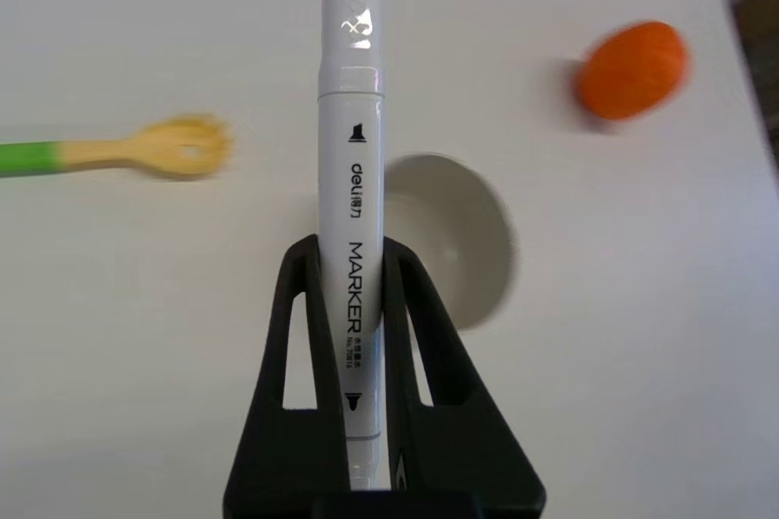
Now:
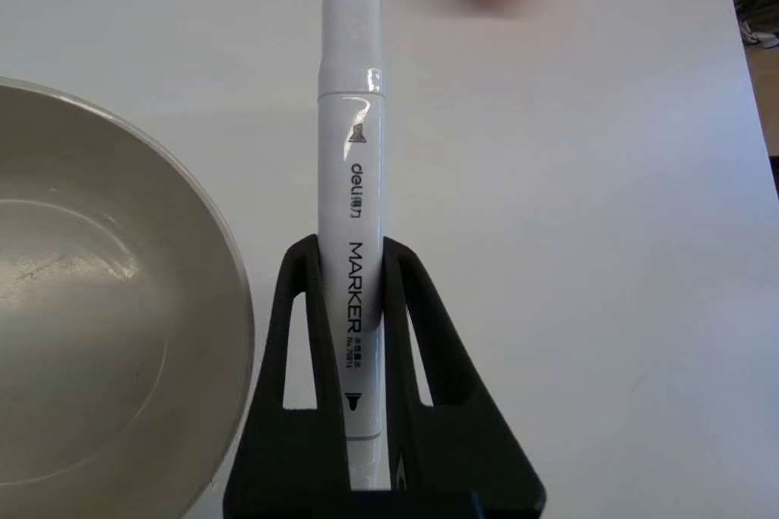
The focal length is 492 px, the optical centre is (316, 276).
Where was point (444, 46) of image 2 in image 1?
[573, 149]
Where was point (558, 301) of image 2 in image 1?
[636, 295]
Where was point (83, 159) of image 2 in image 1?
[447, 186]
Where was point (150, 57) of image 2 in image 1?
[440, 147]
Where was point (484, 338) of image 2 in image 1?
[592, 306]
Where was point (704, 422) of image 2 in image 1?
[736, 392]
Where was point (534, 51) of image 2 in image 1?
[623, 153]
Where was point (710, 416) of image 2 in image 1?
[741, 389]
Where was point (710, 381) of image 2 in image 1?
[742, 368]
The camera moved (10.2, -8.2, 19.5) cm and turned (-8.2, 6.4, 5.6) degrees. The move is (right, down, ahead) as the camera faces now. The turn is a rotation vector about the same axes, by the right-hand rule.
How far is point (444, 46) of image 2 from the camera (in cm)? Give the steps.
Match in image 1: (573, 149)
Lens distortion: small
With the camera's turn undone = (573, 149) rotated by (8.2, -6.4, -5.6) degrees = (501, 57)
Disparity in x = 501 - 444 = 57 px
Pixels from centre = 501 - 316 = 185 px
Depth = (focal length * move right - pixels from centre * move ahead) / disparity = (492 * 10.2 - 185 * 19.5) / 57 = (5018.4 - 3607.5) / 57 = 1410.9 / 57 = 24.8 cm
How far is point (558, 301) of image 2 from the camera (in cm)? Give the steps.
Match in image 1: (636, 295)
Lens distortion: small
With the camera's turn undone = (636, 295) rotated by (8.2, -6.4, -5.6) degrees = (562, 198)
Disparity in y = 198 - 301 = -103 px
Pixels from centre = 198 - 276 = -78 px
Depth = (focal length * move down - pixels from centre * move ahead) / disparity = (492 * (-8.2) - (-78) * 19.5) / (-103) = (-4034.4 - (-1521)) / (-103) = -2513.4 / (-103) = 24.4 cm
